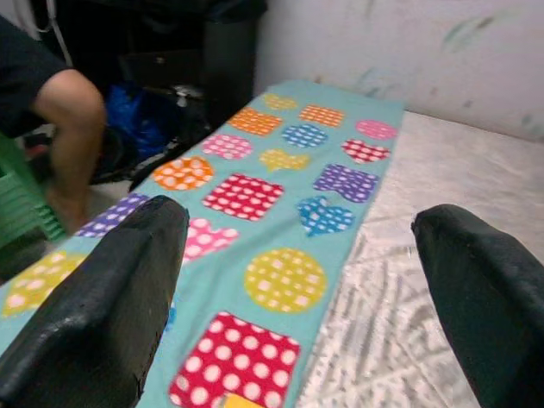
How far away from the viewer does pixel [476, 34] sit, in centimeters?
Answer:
109 cm
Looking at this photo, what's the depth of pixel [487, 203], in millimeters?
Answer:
835 mm
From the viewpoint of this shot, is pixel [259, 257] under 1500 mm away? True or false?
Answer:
true
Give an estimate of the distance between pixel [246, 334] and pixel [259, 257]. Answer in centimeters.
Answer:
15 cm
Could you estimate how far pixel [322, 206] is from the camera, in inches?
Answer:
29 in
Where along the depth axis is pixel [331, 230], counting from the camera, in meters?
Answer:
0.69 m
